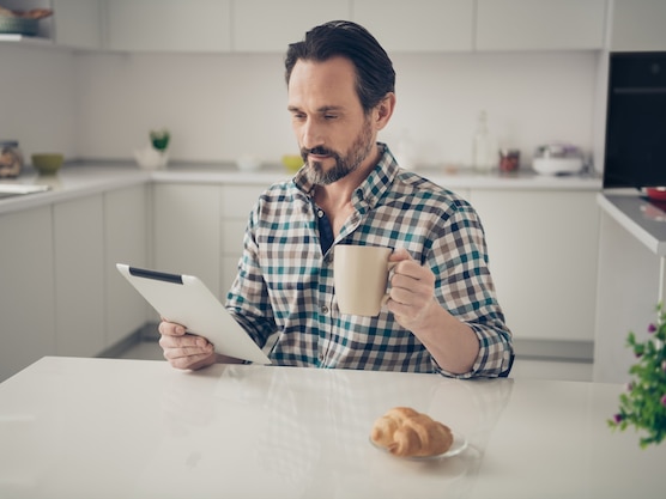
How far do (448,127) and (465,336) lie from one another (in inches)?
133

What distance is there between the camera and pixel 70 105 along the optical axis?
4.91 m

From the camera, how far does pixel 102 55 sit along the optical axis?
16.2ft

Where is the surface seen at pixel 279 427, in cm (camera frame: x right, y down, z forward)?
(-7, 24, 123)

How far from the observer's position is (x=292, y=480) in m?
1.05

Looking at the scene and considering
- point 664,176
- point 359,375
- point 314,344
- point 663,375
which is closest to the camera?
point 663,375

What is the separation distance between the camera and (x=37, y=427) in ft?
4.03

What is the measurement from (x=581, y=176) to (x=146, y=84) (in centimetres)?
235

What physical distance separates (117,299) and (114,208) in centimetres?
42

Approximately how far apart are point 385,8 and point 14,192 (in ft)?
6.55

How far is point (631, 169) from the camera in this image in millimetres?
4212

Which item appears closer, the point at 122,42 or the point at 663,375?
the point at 663,375

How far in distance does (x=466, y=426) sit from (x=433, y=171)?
3.42 meters

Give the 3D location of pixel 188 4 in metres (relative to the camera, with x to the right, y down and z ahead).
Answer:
(-0.72, -1.23, 4.51)

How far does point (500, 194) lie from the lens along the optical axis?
165 inches

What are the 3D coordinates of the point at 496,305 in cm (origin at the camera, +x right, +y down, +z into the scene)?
(29, 10, 162)

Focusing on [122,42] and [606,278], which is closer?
[606,278]

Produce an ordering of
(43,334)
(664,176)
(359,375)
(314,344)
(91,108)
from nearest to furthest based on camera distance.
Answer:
(359,375)
(314,344)
(43,334)
(664,176)
(91,108)

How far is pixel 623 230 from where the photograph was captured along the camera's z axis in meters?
3.46

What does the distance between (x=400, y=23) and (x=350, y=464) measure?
139 inches

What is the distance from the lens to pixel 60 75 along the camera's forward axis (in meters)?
4.77

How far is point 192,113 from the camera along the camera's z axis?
4944 millimetres
